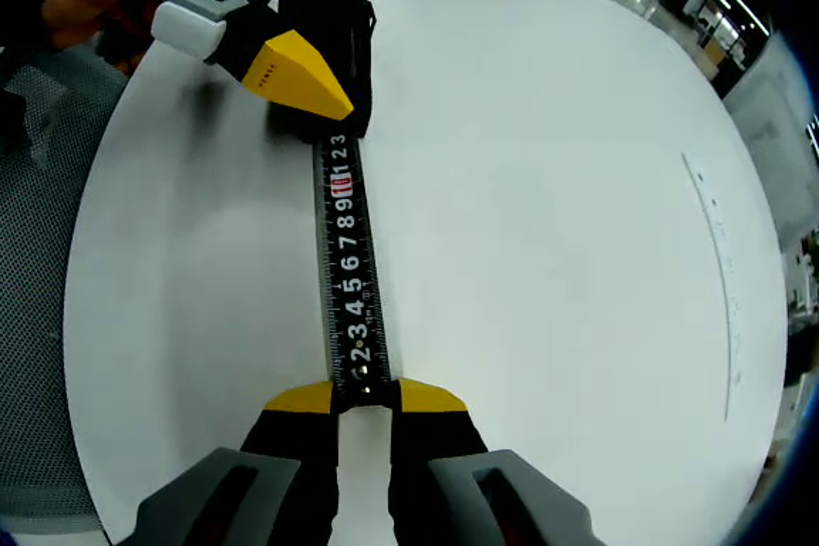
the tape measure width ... 0.9 inches
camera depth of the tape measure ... 4.4 inches
